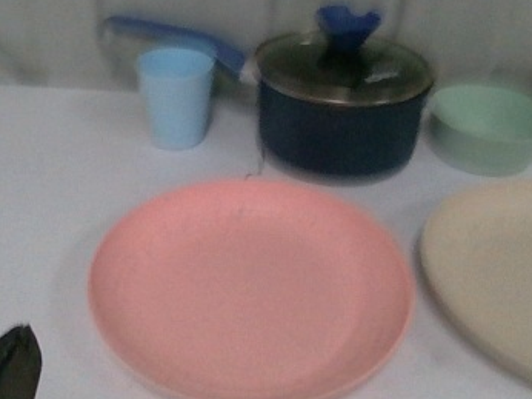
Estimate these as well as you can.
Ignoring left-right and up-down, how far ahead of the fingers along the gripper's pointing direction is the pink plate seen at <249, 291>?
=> 11 in
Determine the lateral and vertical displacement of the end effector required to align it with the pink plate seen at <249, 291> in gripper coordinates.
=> 1 in right; 9 in down
